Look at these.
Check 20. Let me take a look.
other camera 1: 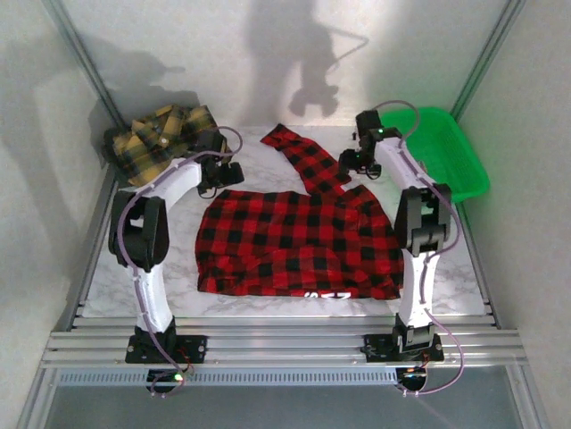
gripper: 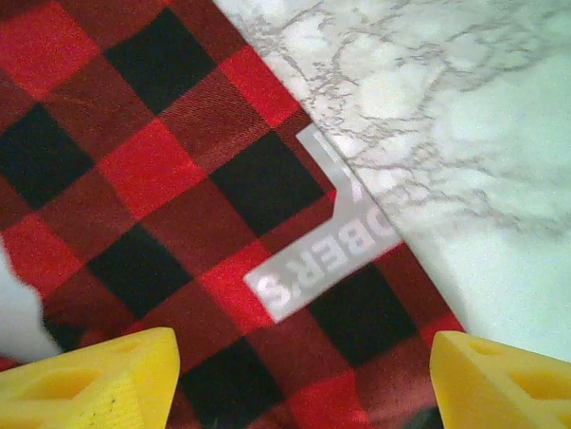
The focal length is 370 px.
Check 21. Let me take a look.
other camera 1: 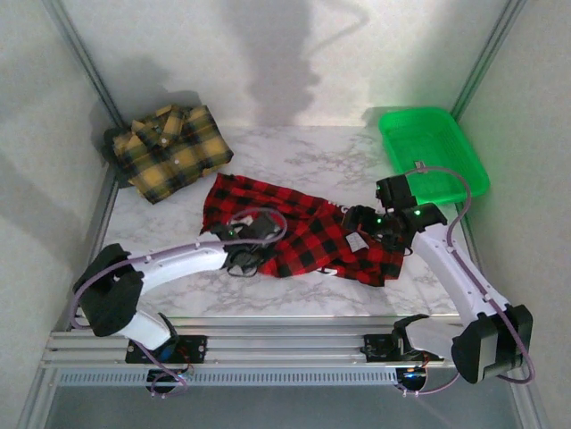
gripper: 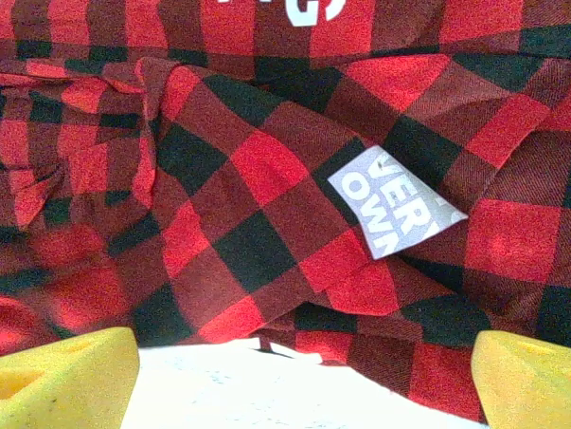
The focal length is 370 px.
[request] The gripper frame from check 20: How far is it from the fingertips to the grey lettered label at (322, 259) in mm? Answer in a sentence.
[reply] The gap between the jaw tips and the grey lettered label at (322, 259) is about 86 mm.
